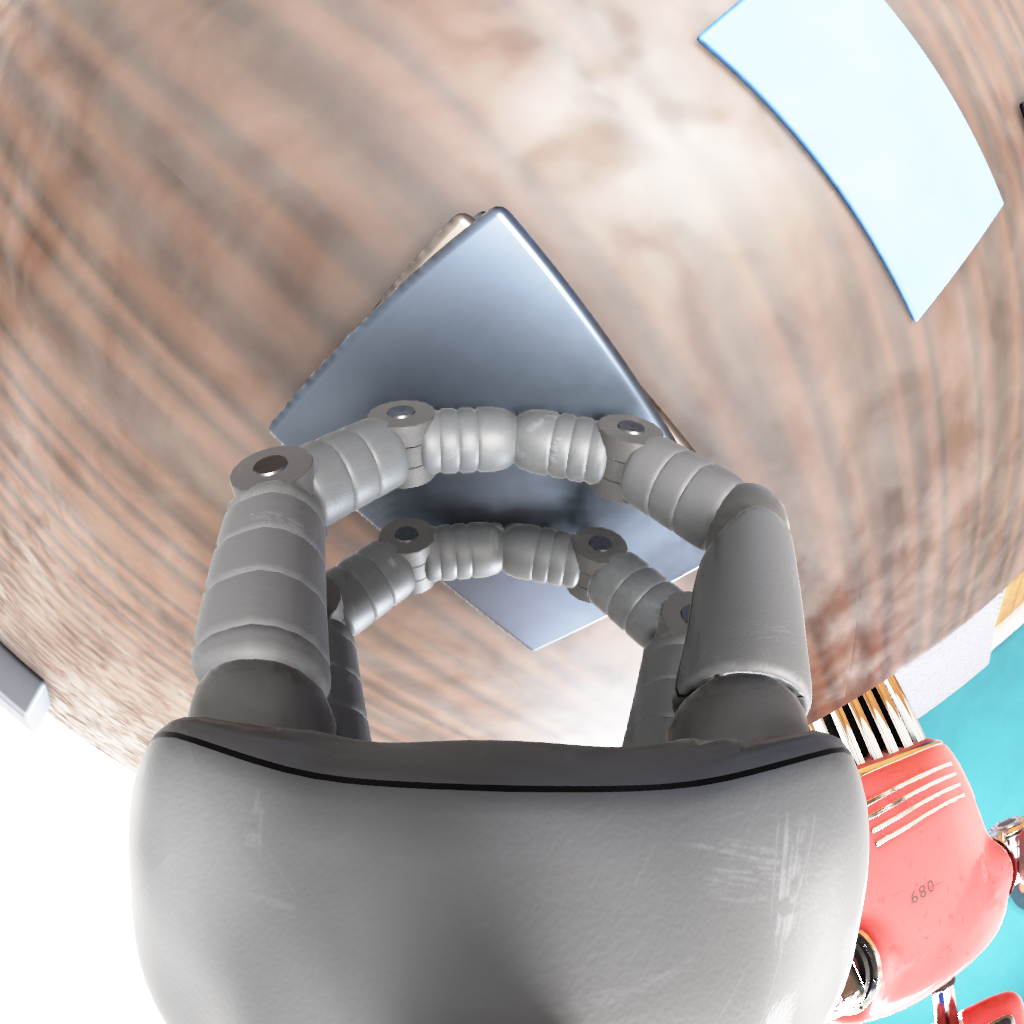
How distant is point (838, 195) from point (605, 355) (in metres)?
0.108

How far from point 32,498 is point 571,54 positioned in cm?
35.1

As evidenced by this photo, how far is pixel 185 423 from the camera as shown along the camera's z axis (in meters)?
0.144

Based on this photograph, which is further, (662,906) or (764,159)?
(764,159)

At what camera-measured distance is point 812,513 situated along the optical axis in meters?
0.170

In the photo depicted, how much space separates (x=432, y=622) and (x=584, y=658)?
8.3cm

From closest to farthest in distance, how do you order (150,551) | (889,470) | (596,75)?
1. (596,75)
2. (889,470)
3. (150,551)

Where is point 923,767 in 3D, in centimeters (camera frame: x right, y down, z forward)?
(53.8, 33.4, 33.4)

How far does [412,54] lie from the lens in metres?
0.075

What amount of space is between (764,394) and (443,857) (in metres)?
0.162

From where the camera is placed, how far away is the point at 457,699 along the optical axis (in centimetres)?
25.3

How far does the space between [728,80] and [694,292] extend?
0.241ft

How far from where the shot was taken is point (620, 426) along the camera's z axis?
99mm

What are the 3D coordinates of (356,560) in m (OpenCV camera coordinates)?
(-0.041, 0.013, 0.111)

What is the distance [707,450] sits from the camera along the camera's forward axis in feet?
0.500

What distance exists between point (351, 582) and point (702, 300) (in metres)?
0.131

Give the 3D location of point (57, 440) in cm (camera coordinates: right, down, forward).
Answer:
(-23.5, -3.7, 14.3)

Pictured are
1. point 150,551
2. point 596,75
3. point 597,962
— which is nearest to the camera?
point 597,962

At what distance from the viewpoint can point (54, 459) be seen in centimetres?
14.9

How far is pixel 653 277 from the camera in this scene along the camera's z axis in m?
0.117

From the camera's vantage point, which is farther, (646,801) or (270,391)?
(270,391)

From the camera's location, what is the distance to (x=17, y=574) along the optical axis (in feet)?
0.689

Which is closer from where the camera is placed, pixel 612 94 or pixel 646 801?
pixel 646 801
